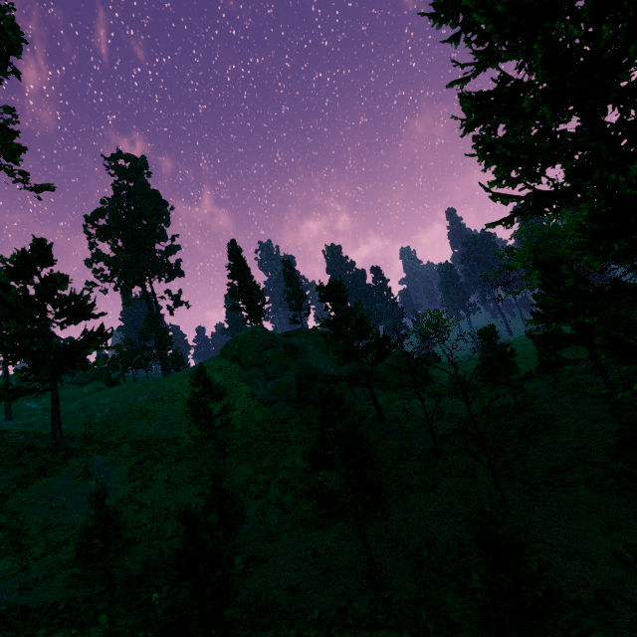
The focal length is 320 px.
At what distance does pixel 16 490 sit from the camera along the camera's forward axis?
1789cm

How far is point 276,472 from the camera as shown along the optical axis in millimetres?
18516

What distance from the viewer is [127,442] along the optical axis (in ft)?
84.5

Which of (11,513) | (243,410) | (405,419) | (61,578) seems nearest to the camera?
(61,578)

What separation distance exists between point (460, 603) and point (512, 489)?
22.2 feet

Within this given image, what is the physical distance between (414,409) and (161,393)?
1047 inches

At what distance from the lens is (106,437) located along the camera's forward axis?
94.2 feet

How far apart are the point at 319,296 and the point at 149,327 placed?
26.2m

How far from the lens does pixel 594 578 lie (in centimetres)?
845

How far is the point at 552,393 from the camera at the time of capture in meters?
23.5

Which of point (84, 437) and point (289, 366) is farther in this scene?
point (289, 366)

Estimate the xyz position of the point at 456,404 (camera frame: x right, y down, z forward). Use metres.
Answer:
(12.04, 7.52, 27.83)

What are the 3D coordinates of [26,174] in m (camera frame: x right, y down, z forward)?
(-25.48, -12.54, 27.78)

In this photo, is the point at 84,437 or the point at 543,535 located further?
the point at 84,437

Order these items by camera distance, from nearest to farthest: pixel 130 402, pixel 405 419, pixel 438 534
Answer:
1. pixel 438 534
2. pixel 405 419
3. pixel 130 402

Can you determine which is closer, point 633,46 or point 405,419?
point 633,46

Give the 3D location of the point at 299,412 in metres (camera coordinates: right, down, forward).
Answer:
(-1.77, 8.55, 28.97)

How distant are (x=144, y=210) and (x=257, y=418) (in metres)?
44.8

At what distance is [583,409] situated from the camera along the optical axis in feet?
59.4

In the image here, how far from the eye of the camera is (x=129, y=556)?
13609 millimetres

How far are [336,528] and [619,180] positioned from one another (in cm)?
1490

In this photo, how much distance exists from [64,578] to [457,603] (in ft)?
47.6

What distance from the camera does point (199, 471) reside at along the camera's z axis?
1947 cm
